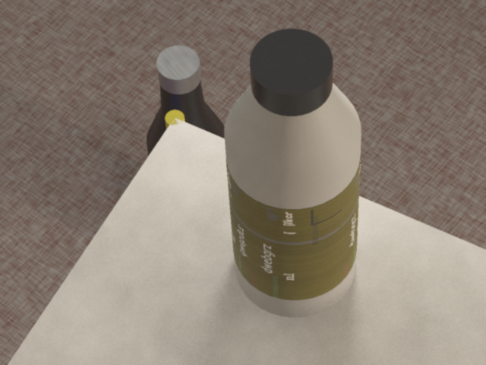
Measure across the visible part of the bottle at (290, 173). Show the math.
Physical size ≈ 5.1 cm
Opposite edges: (227, 173), (359, 173)
Apparent size = 359 − 227 = 132 px
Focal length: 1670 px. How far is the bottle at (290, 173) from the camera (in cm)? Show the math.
Depth = focal length × physical size / apparent size = 1670 × 5.1 / 132 = 64.5 cm
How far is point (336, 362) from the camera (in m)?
0.692
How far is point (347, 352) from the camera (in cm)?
69.4
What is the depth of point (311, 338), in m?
0.698
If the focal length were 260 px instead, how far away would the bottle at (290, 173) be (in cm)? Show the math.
Depth = focal length × physical size / apparent size = 260 × 5.1 / 132 = 10.0 cm
